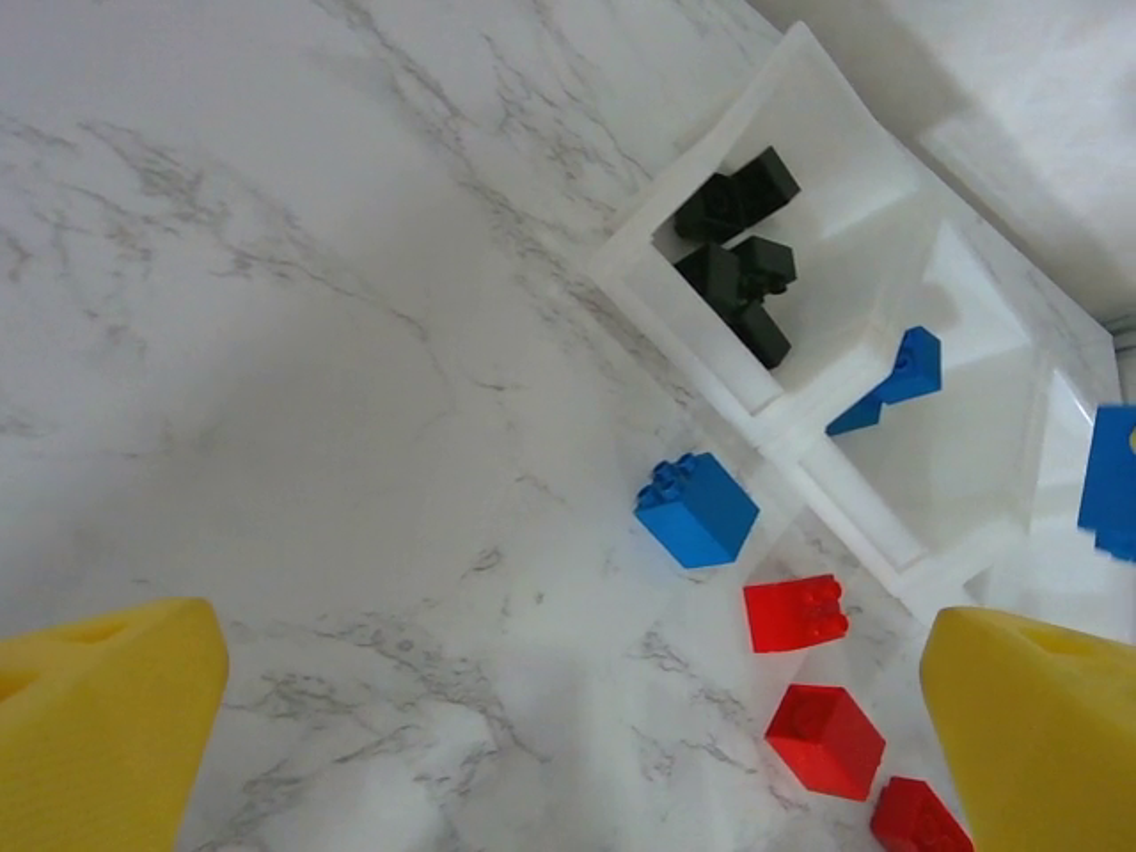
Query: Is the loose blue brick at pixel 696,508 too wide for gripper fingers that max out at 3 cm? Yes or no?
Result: Yes
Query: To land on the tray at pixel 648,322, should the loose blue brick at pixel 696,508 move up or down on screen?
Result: up
